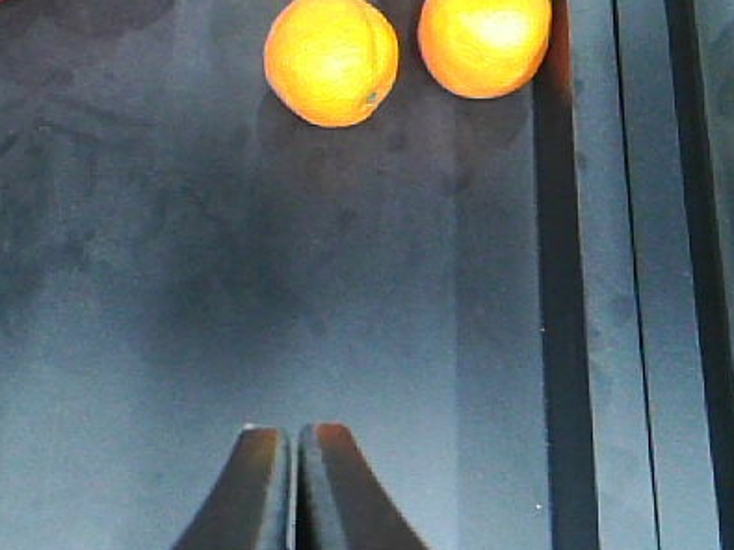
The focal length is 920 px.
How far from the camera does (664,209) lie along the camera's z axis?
1.530 ft

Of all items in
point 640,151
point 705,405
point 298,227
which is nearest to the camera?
point 705,405

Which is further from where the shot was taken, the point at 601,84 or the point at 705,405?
the point at 601,84

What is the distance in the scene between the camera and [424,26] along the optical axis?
52.2 centimetres

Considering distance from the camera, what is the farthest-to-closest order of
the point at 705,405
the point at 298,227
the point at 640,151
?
the point at 298,227, the point at 640,151, the point at 705,405

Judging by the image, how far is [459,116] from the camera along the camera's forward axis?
551 mm

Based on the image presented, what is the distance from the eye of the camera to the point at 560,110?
0.500m

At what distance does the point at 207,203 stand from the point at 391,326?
0.413 feet

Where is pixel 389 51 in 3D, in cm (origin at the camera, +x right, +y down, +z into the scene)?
(1.2, -12.1, 50.4)

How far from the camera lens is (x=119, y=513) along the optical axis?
1.501 feet

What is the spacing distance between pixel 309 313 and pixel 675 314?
18.2 cm

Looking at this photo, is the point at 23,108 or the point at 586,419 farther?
the point at 23,108

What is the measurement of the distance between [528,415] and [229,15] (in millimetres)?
299

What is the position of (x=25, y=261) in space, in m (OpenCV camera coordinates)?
(-0.189, -0.008, 0.503)

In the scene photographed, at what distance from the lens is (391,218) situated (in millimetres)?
526

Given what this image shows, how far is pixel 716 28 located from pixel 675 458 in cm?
29.1

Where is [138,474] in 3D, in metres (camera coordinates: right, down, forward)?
(-0.115, 0.101, 0.465)

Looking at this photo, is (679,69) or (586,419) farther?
(679,69)

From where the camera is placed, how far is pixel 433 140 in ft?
1.788

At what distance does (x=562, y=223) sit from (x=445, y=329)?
0.082 metres

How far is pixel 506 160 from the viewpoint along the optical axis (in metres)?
0.543

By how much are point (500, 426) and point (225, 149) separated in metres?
0.219

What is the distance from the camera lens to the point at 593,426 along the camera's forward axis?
1.403 ft
